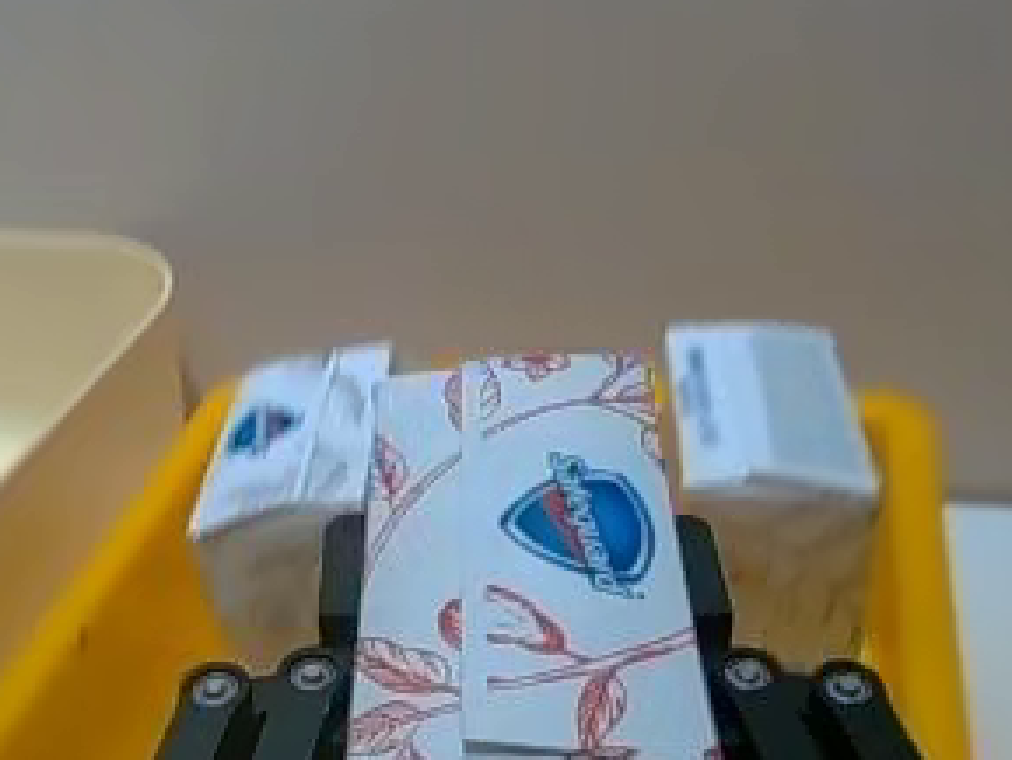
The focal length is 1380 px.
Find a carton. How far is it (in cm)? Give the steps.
Pixel: (527, 667)
Opposite edges: (363, 611), (685, 601)
Apparent span = √((685 - 363)² + (611 - 601)²) = 322 px
Real span ≈ 3.4 cm
Distance from the camera = focal length · real span / apparent span = 1380 · 3.4 / 322 = 14.6 cm
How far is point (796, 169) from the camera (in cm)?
37.8
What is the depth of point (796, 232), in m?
0.386
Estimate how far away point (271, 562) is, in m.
0.252
